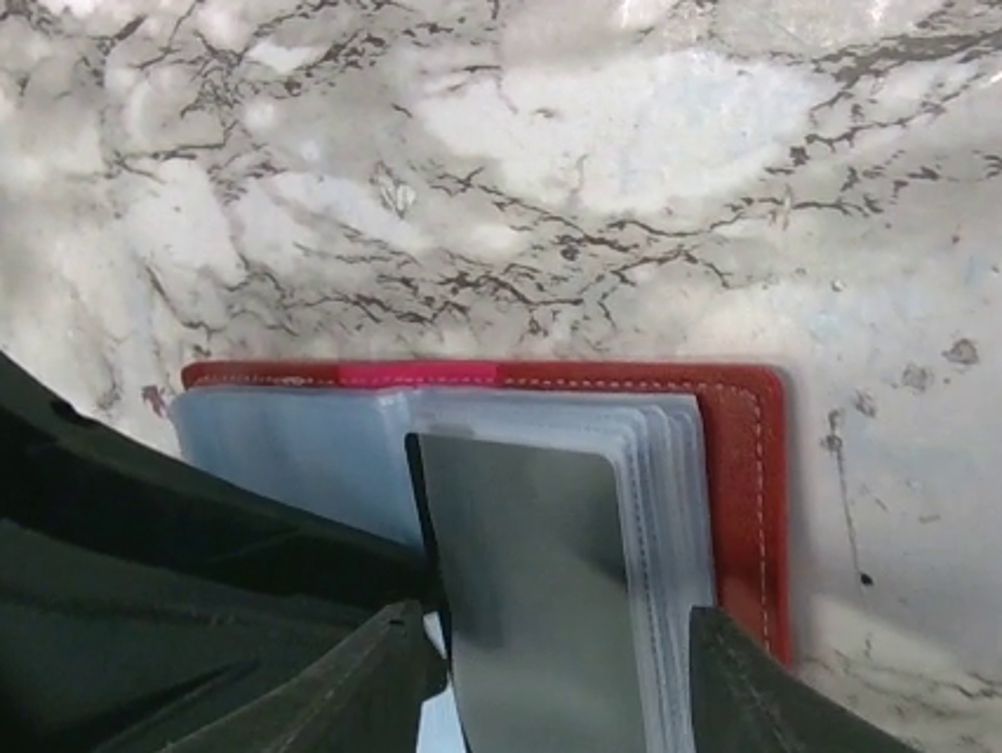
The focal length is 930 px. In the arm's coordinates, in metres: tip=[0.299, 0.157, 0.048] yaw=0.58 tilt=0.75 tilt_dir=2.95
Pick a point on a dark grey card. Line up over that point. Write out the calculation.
Dark grey card: at (523, 516)
Spot straight below the gripper: (614, 584)
Gap right in the image ~ -0.019 m
Gap up in the image ~ 0.009 m
Image right, in the arm's axes = (cos(yaw), sin(yaw)) = (cos(0.58), sin(0.58)) = (0.836, 0.548)
Image up, in the arm's axes = (-sin(yaw), cos(yaw)) = (-0.548, 0.836)
Move = gap right * image right + gap up * image up = -0.019 * (0.836, 0.548) + 0.009 * (-0.548, 0.836) = (-0.021, -0.003) m
Target = tip + move = (0.299, 0.157) + (-0.021, -0.003) = (0.278, 0.154) m
Distance to move = sqrt((-0.021)**2 + (-0.003)**2) = 0.021 m
Lined up before moving (within 0.02 m)? 0.021 >= 0.02, so no
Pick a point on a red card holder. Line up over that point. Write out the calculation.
Red card holder: at (742, 398)
Spot straight below the gripper: (614, 584)
Gap right in the image ~ 0.017 m
Gap up in the image ~ 0.033 m
Image right, in the arm's axes = (cos(yaw), sin(yaw)) = (cos(0.58), sin(0.58)) = (0.836, 0.548)
Image up, in the arm's axes = (-sin(yaw), cos(yaw)) = (-0.548, 0.836)
Move = gap right * image right + gap up * image up = 0.017 * (0.836, 0.548) + 0.033 * (-0.548, 0.836) = (-0.004, 0.037) m
Target = tip + move = (0.299, 0.157) + (-0.004, 0.037) = (0.295, 0.194) m
Distance to move = sqrt((-0.004)**2 + 0.037**2) = 0.037 m
Lined up before moving (within 0.02 m)? 0.037 >= 0.02, so no
